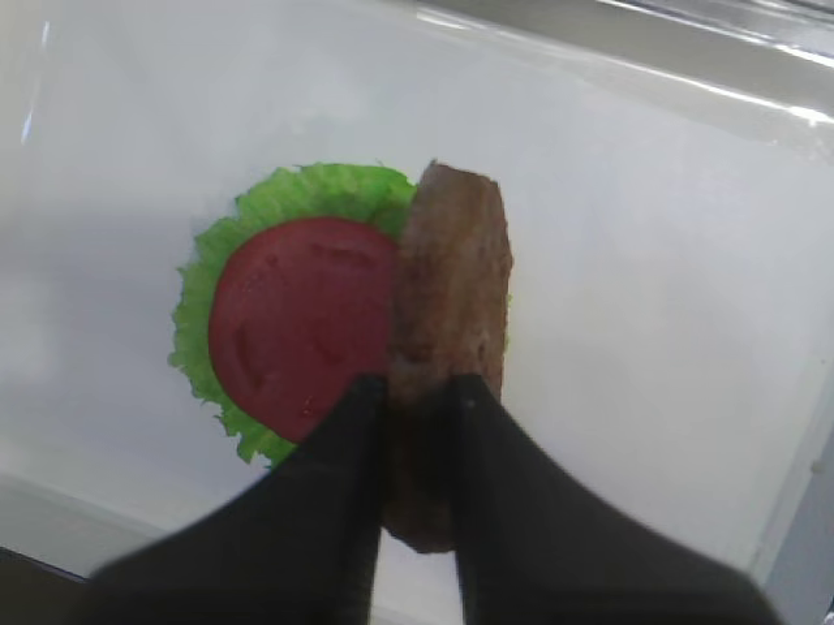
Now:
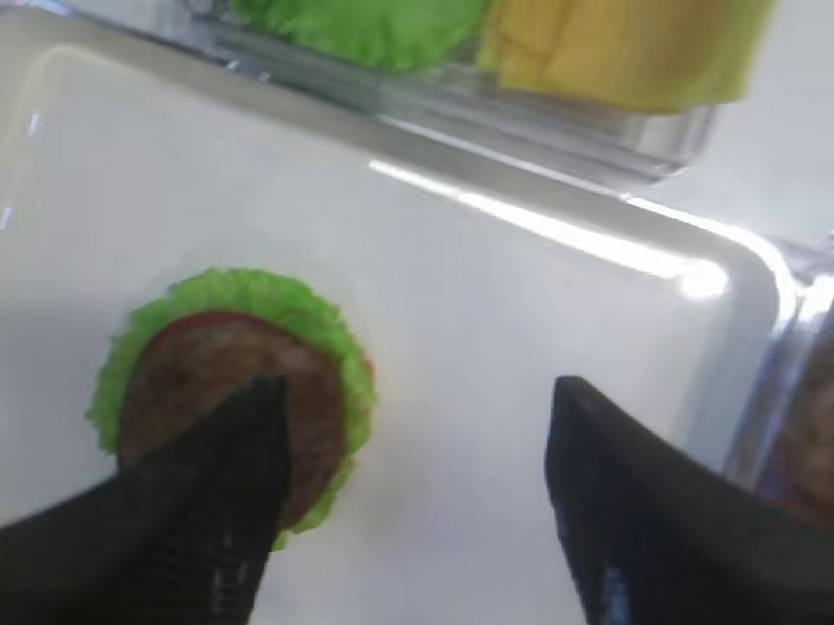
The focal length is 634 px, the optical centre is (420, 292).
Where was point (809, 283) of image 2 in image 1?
out of view
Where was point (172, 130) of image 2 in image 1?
[175, 22]
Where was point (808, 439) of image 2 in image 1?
out of view
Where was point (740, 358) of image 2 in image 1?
out of view
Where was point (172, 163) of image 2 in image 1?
[180, 62]
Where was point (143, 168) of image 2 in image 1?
[147, 72]
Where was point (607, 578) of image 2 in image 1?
on the gripper
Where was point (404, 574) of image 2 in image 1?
hidden
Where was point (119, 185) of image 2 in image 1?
[122, 95]
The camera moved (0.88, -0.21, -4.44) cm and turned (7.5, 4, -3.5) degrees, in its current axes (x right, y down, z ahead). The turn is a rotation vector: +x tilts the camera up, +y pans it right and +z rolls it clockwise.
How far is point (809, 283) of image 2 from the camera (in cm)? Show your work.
Match in image 1: out of view, so can't triangulate
Estimated depth ≈ 27.2 cm
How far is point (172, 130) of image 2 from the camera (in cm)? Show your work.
Match in image 1: (175, 22)
Lens distortion: small
Without the rotation = (175, 22) rotated by (-7.5, -4, 3.5) degrees = (150, 94)
Disparity in y = 94 - 130 = -36 px
Pixels from centre = 94 - 292 = -198 px
Depth = (focal length × move down - pixels from centre × move ahead) / disparity = (634 × (-0.21) - (-198) × (-4.44)) / (-36) = (-133.14 - 879.12) / (-36) = -1012.26 / (-36) = 28.1 cm
